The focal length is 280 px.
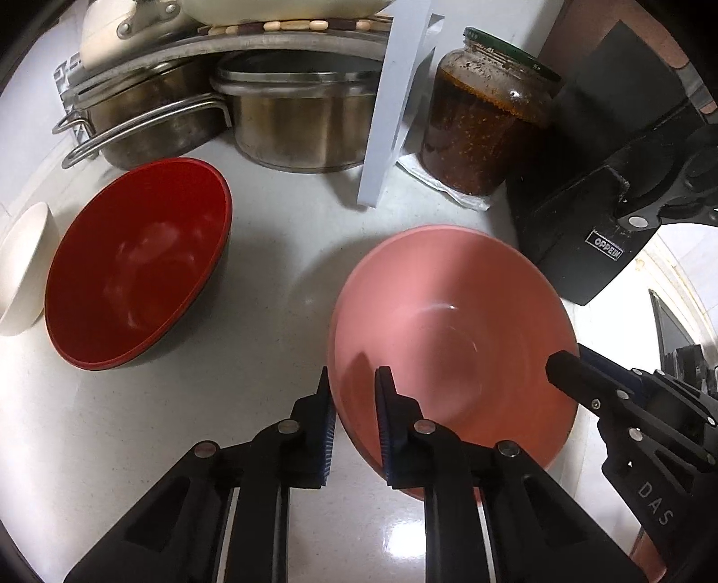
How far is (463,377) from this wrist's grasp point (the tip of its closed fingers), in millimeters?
66

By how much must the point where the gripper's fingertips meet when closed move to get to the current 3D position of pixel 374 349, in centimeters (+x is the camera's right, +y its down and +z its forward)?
(1.0, -1.2, 0.7)

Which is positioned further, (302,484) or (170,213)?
(170,213)

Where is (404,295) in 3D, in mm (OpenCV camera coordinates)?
(26, -5, 146)

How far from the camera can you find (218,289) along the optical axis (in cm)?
15.6

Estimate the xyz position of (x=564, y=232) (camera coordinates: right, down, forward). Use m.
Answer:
(0.139, -0.048, 0.142)

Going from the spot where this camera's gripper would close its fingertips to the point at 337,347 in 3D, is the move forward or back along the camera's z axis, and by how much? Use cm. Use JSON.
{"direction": "back", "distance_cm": 2.8}

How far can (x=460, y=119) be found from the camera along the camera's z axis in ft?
0.530

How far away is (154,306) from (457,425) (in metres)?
0.188

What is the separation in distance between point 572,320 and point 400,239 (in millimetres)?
182

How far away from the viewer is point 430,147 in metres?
0.205

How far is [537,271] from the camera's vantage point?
0.126 m

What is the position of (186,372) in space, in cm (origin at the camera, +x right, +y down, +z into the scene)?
(-9.5, 3.9, 13.2)

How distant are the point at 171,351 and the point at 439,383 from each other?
0.156m

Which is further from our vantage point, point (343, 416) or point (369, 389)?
point (369, 389)

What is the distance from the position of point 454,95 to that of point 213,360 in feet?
0.775

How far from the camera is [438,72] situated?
0.475 feet

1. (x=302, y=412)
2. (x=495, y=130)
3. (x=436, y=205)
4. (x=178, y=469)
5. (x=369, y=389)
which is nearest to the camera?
(x=178, y=469)

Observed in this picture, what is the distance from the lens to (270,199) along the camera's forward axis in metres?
0.191

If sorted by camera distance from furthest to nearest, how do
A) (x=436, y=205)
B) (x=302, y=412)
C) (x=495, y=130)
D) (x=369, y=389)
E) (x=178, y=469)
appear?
(x=436, y=205), (x=495, y=130), (x=369, y=389), (x=302, y=412), (x=178, y=469)

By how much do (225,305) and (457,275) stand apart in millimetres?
135

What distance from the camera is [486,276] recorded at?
144 mm

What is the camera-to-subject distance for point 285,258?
0.558ft

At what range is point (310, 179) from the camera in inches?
8.03

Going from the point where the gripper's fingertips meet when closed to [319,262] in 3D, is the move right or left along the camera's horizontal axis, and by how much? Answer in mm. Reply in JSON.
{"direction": "left", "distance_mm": 22}

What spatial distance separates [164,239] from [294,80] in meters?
0.126

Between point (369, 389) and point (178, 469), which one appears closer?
point (178, 469)
